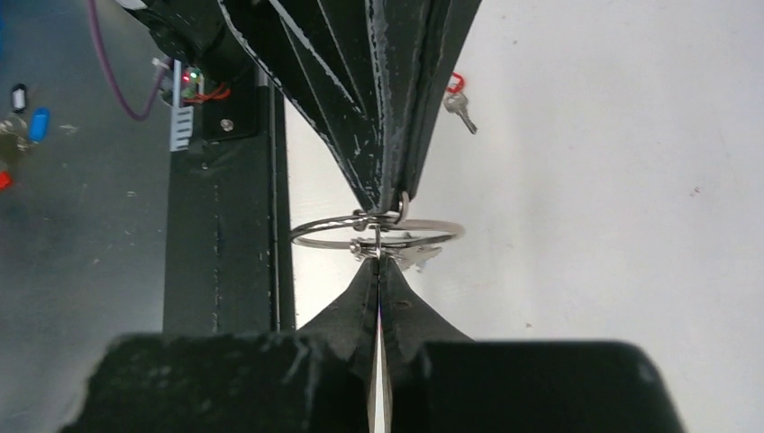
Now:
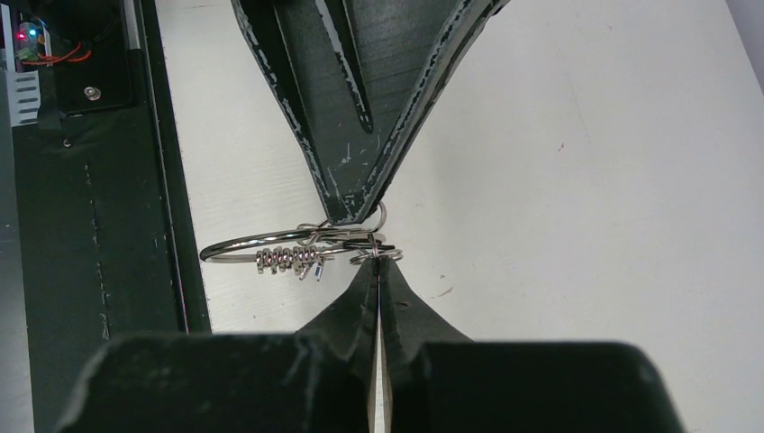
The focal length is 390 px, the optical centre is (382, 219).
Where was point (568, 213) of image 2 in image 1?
[698, 270]
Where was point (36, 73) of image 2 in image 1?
[191, 108]
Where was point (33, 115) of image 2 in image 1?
[186, 142]
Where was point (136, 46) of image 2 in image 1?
[264, 83]
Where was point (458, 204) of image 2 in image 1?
[554, 247]
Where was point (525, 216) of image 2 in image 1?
[638, 269]
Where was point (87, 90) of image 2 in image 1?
[223, 122]
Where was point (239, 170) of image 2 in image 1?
[336, 196]
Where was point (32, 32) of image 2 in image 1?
[193, 75]
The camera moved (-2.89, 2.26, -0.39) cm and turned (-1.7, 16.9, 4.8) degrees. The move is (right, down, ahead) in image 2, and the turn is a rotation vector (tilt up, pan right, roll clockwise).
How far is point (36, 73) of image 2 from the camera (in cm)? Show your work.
In image 1: (191, 108)
Lens distortion: small
With the camera's turn undone = (191, 108) rotated by (1.7, -16.9, -4.8) degrees = (3, 94)
Shift in x = 3 − 36 = -33 px
Pixels from centre = 3 − 382 = -379 px
Depth = (focal length × move right − pixels from centre × move ahead) / shift = (390 × (-2.89) − (-379) × (-0.39)) / (-33) = (-1127.1 − 147.81) / (-33) = -1274.91 / (-33) = 38.6 cm
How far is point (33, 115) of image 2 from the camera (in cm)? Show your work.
In image 1: (186, 142)
Lens distortion: small
With the camera's turn undone = (186, 142) rotated by (1.7, -16.9, -4.8) degrees = (0, 136)
Shift in x = 0 − 33 = -33 px
Pixels from centre = 0 − 382 = -382 px
Depth = (focal length × move right − pixels from centre × move ahead) / shift = (390 × (-2.89) − (-382) × (-0.39)) / (-33) = (-1127.1 − 148.98) / (-33) = -1276.08 / (-33) = 38.7 cm
